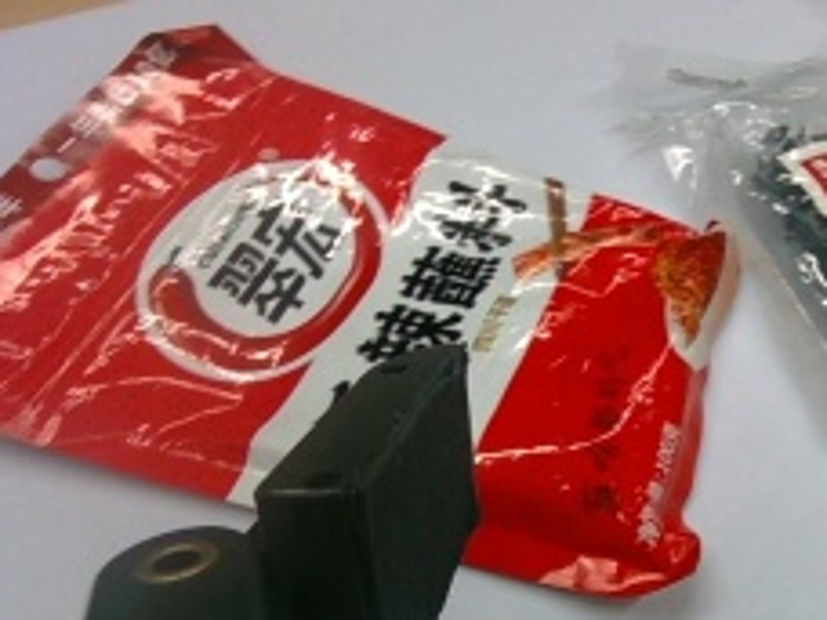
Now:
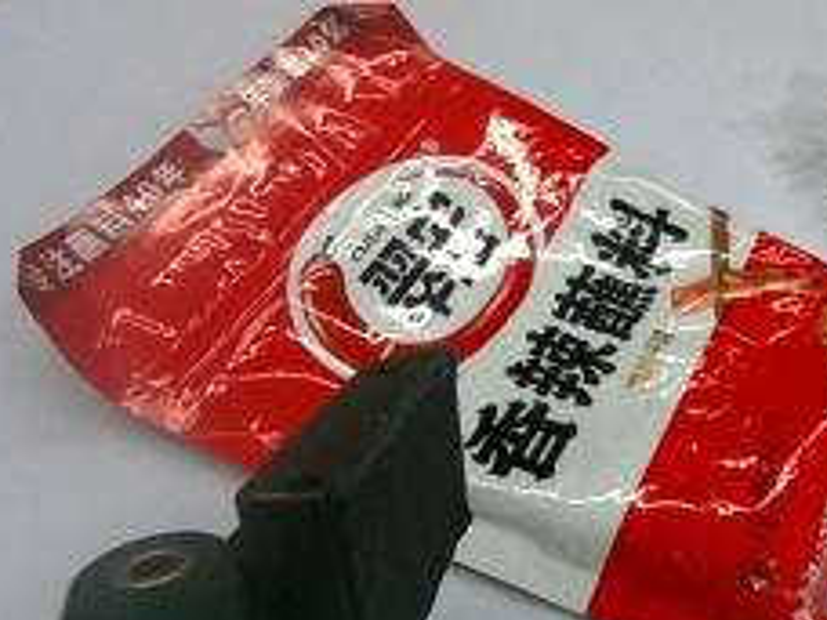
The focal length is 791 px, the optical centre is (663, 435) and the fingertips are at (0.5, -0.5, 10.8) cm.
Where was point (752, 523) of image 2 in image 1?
[593, 453]
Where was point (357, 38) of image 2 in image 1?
[185, 61]
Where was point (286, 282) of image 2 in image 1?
[136, 294]
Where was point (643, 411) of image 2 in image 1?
[489, 369]
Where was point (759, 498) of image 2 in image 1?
[602, 431]
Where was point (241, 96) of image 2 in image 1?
[72, 127]
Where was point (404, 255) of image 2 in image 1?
[252, 257]
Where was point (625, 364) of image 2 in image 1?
[471, 329]
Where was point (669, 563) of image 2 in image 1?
[520, 500]
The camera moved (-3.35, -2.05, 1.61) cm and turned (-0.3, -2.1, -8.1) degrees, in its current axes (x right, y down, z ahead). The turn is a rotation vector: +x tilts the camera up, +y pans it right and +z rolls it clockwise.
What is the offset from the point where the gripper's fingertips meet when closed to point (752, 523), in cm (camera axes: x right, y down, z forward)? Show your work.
Same point in image 1: (593, 453)
Lens distortion: small
Without the rotation = (593, 453) rotated by (0.3, 2.1, 8.1) degrees = (621, 441)
Shift in x = 621 - 752 = -131 px
Pixels from centre = 621 - 663 = -42 px
Depth = (focal length × move right - pixels from centre × move ahead) / shift = (791 × (-3.35) - (-42) × 1.61) / (-131) = (-2649.85 - (-67.62)) / (-131) = -2582.23 / (-131) = 19.7 cm
Right of the camera = (x - centre x) × depth / focal length = (752 - 663) × 19.7 / 791 = 2.2 cm
Down from the camera = (y - centre y) × depth / focal length = (523 - 435) × 19.7 / 791 = 2.2 cm
Offset = (right, down, depth) - fingertips = (2.2, 2.2, 19.7) - (0.5, -0.5, 10.8) = (1.7, 2.7, 8.9) cm
Between the fingers? no
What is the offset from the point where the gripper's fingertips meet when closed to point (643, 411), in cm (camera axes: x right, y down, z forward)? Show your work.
Same point in image 1: (489, 369)
Lens distortion: small
Without the rotation = (489, 369) rotated by (0.3, 2.1, 8.1) degrees = (530, 344)
Shift in x = 530 - 643 = -113 px
Pixels from centre = 530 - 663 = -133 px
Depth = (focal length × move right - pixels from centre × move ahead) / shift = (791 × (-3.35) - (-133) × 1.61) / (-113) = (-2649.85 - (-214.13)) / (-113) = -2435.72 / (-113) = 21.6 cm
Right of the camera = (x - centre x) × depth / focal length = (643 - 663) × 21.6 / 791 = -0.5 cm
Down from the camera = (y - centre y) × depth / focal length = (411 - 435) × 21.6 / 791 = -0.7 cm
Offset = (right, down, depth) - fingertips = (-0.5, -0.7, 21.6) - (0.5, -0.5, 10.8) = (-1.0, -0.2, 10.8) cm
Between the fingers? no
